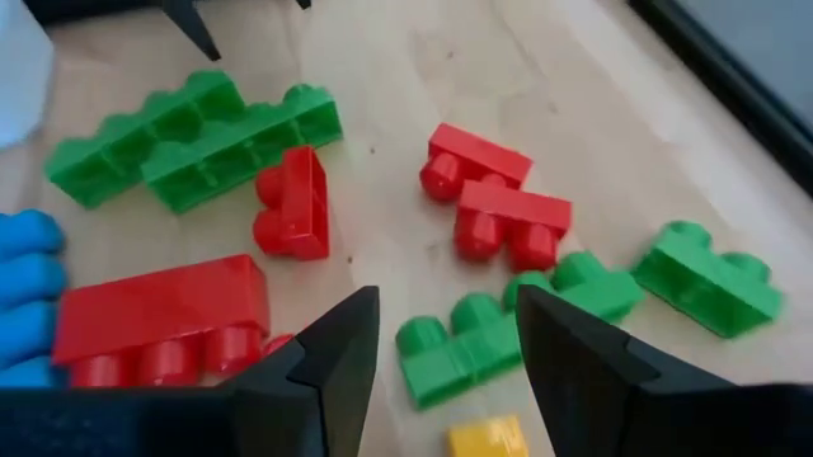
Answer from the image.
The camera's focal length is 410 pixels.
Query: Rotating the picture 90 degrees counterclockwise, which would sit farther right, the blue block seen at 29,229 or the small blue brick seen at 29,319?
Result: the small blue brick
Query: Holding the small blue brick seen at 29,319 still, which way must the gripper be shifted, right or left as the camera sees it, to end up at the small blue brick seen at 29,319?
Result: left
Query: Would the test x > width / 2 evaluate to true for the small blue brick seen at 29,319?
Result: no
